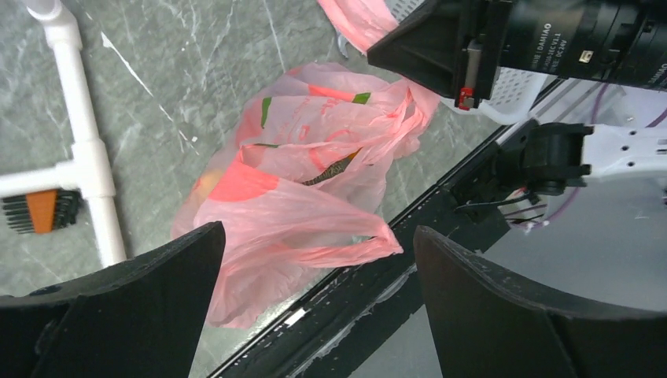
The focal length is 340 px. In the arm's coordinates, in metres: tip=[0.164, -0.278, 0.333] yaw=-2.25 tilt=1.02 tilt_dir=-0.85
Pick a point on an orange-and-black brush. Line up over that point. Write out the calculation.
Orange-and-black brush: at (39, 211)
Going straight down, the gripper lands at: (292, 229)
Offset right in the image ≈ -0.263 m
Offset up in the image ≈ 0.017 m
Image right, in the arm's axes = (cos(yaw), sin(yaw)) = (cos(-2.25), sin(-2.25)) = (-0.628, -0.778)
Image up, in the arm's axes = (-sin(yaw), cos(yaw)) = (0.778, -0.628)
Move = offset right · image right + offset up · image up = -0.263 · (-0.628, -0.778) + 0.017 · (0.778, -0.628) = (0.178, 0.194) m
Target = tip + move = (0.164, -0.278) + (0.178, 0.194) = (0.342, -0.084) m
Length of the move = √(0.178² + 0.194²) = 0.263 m
Lined up already (within 0.02 m)? 0.263 ≥ 0.02, so no
